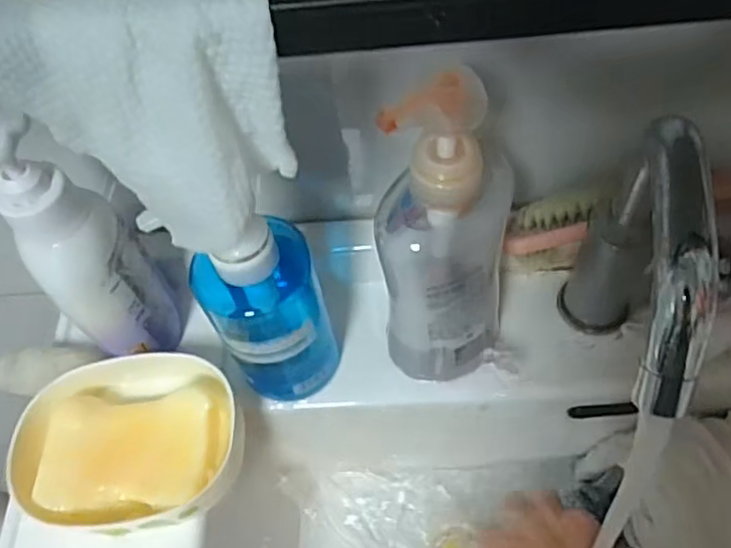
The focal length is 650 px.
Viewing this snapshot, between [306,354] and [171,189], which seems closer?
[171,189]

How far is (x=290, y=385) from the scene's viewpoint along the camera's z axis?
0.431m

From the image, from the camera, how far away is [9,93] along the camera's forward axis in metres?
0.221

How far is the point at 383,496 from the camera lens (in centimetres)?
53.0

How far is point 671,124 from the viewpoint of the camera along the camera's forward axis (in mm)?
287

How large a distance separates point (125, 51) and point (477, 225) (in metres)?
0.199

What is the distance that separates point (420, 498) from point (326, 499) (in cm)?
7.5

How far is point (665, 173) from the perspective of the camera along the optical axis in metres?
0.272

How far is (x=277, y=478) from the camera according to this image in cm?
49.2

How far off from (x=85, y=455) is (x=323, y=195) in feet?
0.747

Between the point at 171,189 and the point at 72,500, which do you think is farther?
the point at 72,500

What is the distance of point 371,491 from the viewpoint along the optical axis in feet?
1.741

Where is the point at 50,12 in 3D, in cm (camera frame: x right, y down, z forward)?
(-9.3, -7.8, 19.8)

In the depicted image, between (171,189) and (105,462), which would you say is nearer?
(171,189)

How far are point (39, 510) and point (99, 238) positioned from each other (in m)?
0.171

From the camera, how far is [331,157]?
1.499ft

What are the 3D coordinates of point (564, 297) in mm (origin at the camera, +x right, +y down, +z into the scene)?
(141, 17, 456)

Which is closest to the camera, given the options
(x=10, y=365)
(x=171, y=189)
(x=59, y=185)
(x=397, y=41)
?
(x=397, y=41)

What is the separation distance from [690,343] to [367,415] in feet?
1.100

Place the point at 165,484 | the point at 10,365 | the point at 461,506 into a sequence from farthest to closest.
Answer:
the point at 461,506, the point at 10,365, the point at 165,484

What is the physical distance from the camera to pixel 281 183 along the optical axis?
44.9 cm

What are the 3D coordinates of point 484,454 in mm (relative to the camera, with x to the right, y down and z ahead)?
(98, 147, 532)

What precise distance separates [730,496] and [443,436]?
0.708 feet
